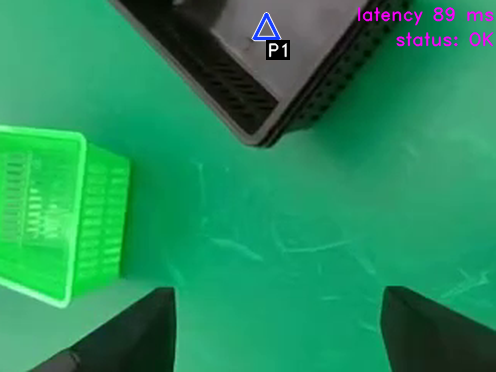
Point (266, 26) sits 225 millimeters from the gripper's fingertips.
